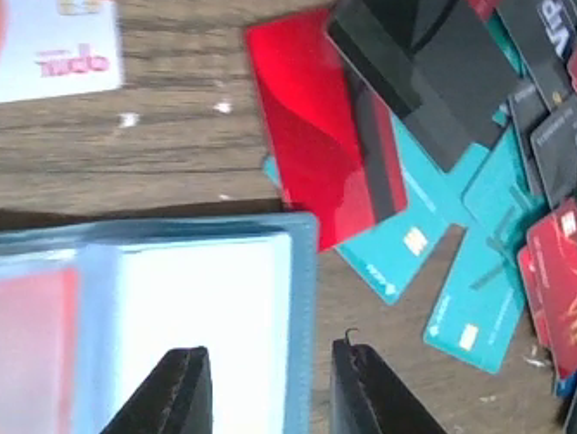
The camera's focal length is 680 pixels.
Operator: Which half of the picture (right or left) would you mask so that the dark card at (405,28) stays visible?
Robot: Left.
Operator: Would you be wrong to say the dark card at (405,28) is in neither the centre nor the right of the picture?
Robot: Yes.
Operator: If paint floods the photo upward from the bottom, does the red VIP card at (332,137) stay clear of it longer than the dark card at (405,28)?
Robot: No.
